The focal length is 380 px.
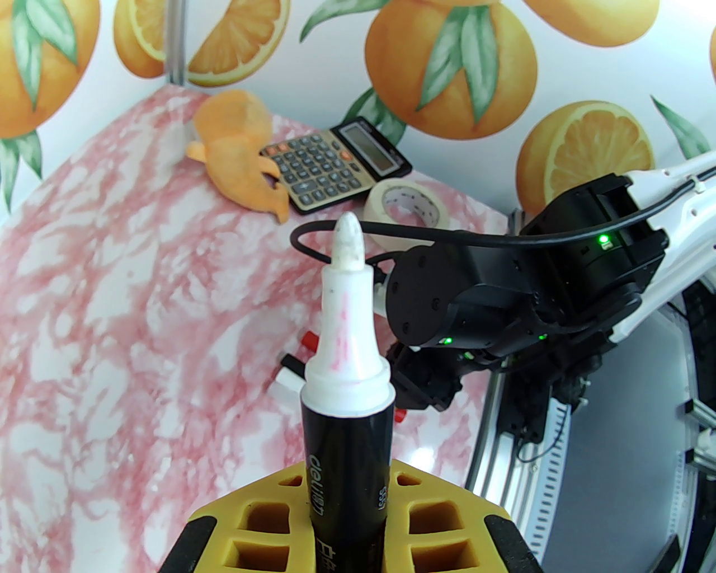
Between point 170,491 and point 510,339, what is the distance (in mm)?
311

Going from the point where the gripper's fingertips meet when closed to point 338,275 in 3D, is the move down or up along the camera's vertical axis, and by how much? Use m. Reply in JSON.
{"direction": "up", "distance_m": 0.048}

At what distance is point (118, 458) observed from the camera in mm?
276

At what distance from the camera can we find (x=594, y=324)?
0.605 ft

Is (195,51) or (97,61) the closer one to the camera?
(97,61)

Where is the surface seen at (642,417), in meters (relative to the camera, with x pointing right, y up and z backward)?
(0.487, -0.214, -0.442)

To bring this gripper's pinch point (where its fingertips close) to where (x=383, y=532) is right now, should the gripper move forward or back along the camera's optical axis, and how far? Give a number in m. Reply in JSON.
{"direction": "back", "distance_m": 0.031}

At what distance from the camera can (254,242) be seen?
0.445 m

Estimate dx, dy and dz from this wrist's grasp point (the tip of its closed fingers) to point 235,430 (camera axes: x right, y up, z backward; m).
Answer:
(-0.101, -0.088, -0.234)

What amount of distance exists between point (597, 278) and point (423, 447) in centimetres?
26.0

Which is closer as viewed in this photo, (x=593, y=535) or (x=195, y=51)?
(x=593, y=535)

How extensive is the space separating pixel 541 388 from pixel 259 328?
0.345 meters

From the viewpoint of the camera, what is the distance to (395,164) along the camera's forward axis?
53.0cm

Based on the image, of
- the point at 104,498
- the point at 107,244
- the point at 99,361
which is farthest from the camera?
the point at 107,244

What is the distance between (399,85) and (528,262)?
0.450 metres

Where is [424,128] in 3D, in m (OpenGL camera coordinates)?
(0.126, 0.264, -0.578)

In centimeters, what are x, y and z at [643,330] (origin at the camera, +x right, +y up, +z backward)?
(56.9, -8.2, -54.8)

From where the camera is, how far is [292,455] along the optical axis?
0.327 metres

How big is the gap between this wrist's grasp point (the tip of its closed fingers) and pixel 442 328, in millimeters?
115

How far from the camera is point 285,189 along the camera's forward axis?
1.571ft

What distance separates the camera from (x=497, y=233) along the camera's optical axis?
0.569m

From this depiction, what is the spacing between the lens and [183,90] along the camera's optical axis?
592 millimetres

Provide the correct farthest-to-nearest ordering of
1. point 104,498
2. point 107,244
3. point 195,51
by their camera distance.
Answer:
point 195,51
point 107,244
point 104,498

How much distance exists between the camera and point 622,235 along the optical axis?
0.544 ft

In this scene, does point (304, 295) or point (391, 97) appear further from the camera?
point (391, 97)

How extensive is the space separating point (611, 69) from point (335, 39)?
17.14 inches

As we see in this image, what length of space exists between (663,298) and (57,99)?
31.91 inches
